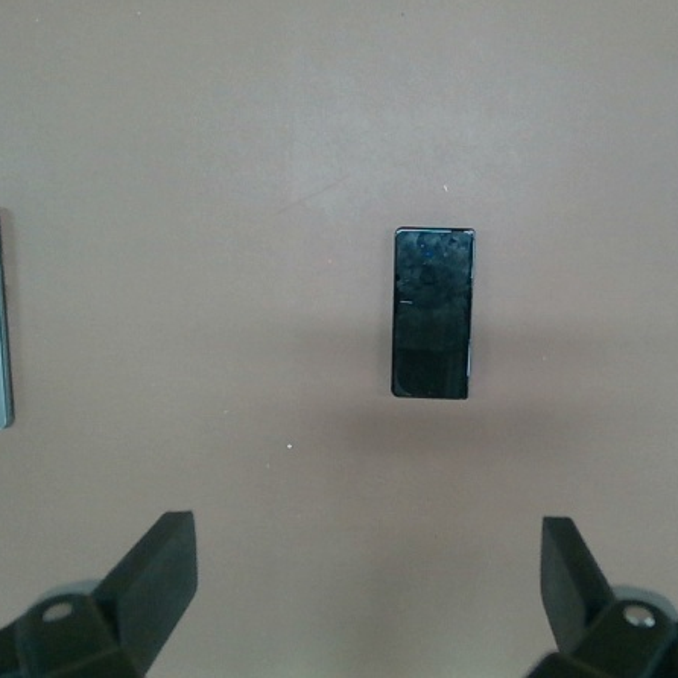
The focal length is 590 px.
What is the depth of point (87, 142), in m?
0.527
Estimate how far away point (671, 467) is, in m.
0.564
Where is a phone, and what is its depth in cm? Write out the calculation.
Position in the image: (434, 256)
Opposite edges: (430, 397), (434, 228)
Size in the image = √((434 - 430)² + (397 - 228)²) = 169 px
True size ≈ 15.5 cm
Distance from the camera = focal length × true size / size in the image = 590 × 15.5 / 169 = 54.1 cm
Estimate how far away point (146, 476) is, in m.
0.574
